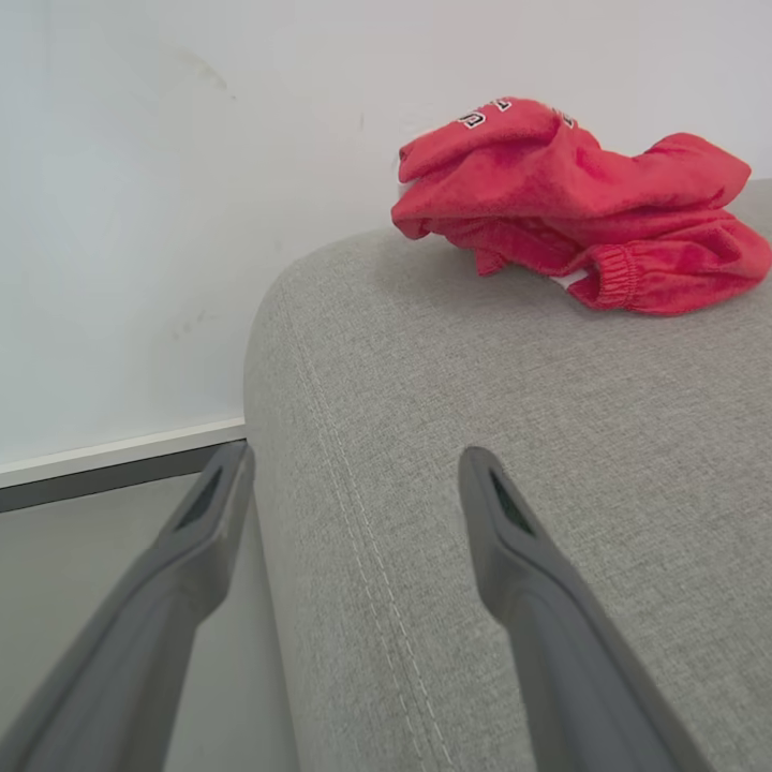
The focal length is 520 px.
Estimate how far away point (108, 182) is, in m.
0.438
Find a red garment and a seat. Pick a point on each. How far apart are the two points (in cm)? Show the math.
Red garment: pixel (578, 209), depth: about 21.4 cm
Seat: pixel (752, 515), depth: about 16.5 cm
Offset in the image plane: about 12.4 cm
Depth offset = 21.4 - 16.5 = 4.9 cm
Total distance = sqrt(offset in the image plane^2 + depth offset^2) = sqrt(12.4^2 + 4.9^2) = 13.3 cm
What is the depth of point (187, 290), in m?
0.517
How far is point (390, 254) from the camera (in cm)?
33.4
